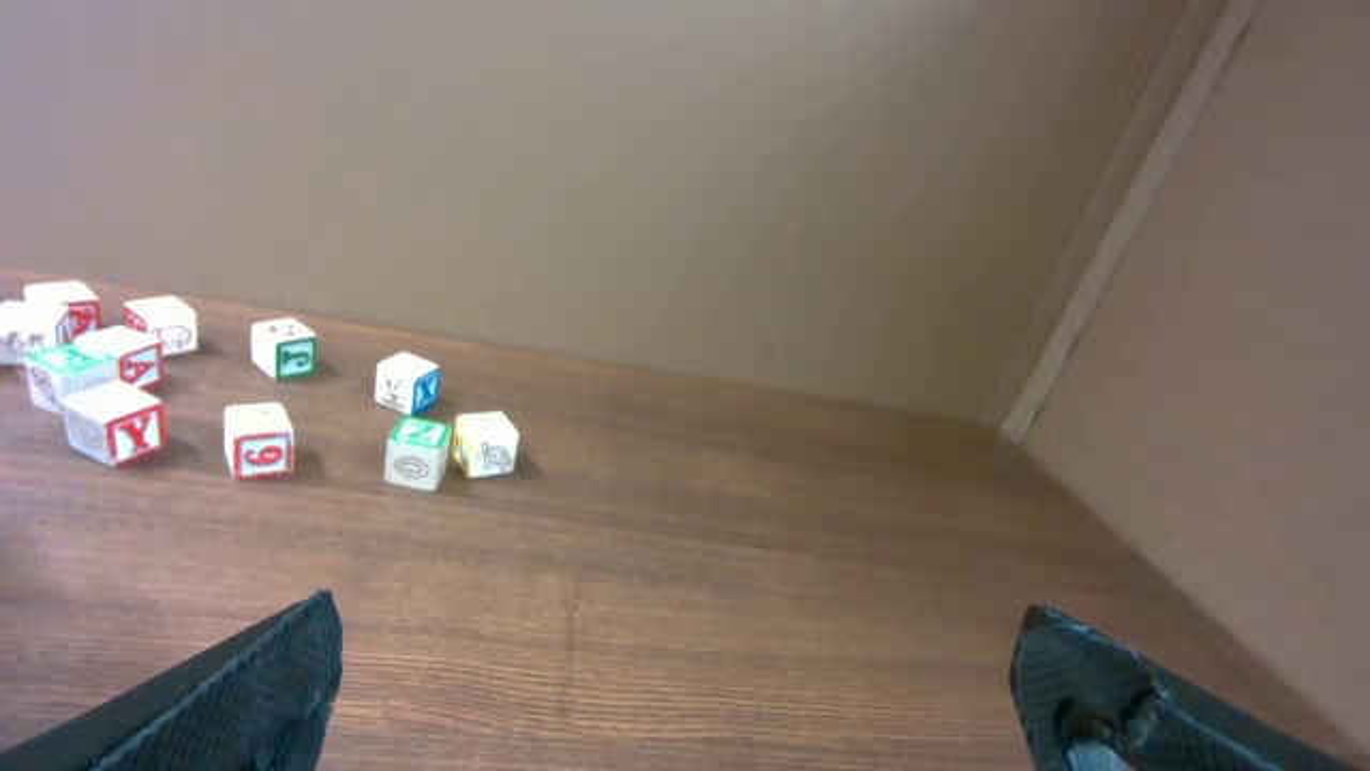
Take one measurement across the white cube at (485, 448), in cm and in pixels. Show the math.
True size ~ 3.9 cm
Edges: (485, 414), (485, 476)
Apparent size = 476 - 414 = 62 px
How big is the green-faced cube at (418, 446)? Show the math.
True size ~ 4.0 cm
Edges: (410, 487), (424, 420)
Apparent size = sqrt((424 - 410)**2 + (487 - 420)**2) = 68 px
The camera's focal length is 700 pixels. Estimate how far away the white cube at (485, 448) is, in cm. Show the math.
Distance = focal length * true size / apparent size = 700 * 3.9 / 62 = 44.0 cm
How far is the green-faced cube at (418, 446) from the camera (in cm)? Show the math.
Distance = focal length * true size / apparent size = 700 * 4.0 / 68 = 41.2 cm
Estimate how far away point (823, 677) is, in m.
0.355
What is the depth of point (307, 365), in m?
0.491
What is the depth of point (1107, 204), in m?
0.660
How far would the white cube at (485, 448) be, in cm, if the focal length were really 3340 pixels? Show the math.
Distance = focal length * true size / apparent size = 3340 * 3.9 / 62 = 210.1 cm
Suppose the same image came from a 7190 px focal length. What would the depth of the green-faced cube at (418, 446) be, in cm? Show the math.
Distance = focal length * true size / apparent size = 7190 * 4.0 / 68 = 422.9 cm
